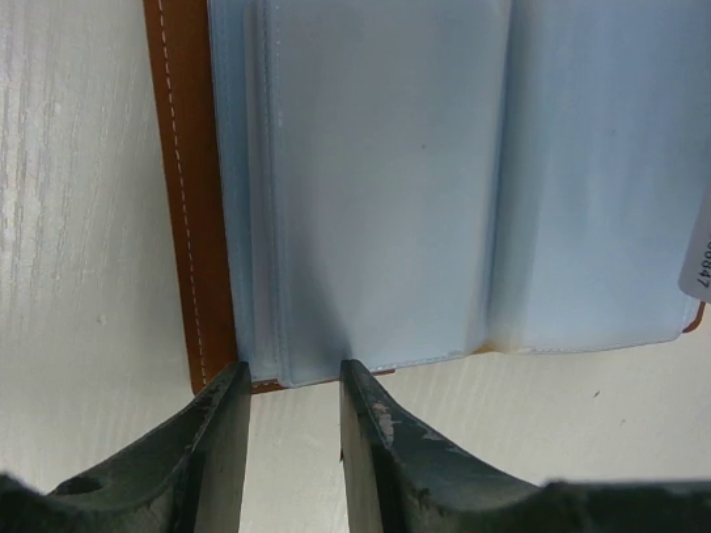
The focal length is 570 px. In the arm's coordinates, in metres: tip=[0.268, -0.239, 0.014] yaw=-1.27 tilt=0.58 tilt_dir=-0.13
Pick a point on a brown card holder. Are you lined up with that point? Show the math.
Brown card holder: pixel (177, 21)
Going straight down, the gripper lands at: (292, 372)
Error right in the image ≈ -0.022 m
Error up in the image ≈ 0.083 m
Image right, in the arm's axes = (cos(yaw), sin(yaw)) = (cos(-1.27), sin(-1.27)) = (0.296, -0.955)
Image up, in the arm's axes = (-sin(yaw), cos(yaw)) = (0.955, 0.296)
Move = error right * image right + error up * image up = -0.022 * (0.296, -0.955) + 0.083 * (0.955, 0.296) = (0.073, 0.046) m
New position = tip + move = (0.268, -0.239) + (0.073, 0.046) = (0.341, -0.193) m
Distance to move = sqrt(0.073^2 + 0.046^2) = 0.086 m
Lined up (within 0.02 m)? 0.086 >= 0.02, so no
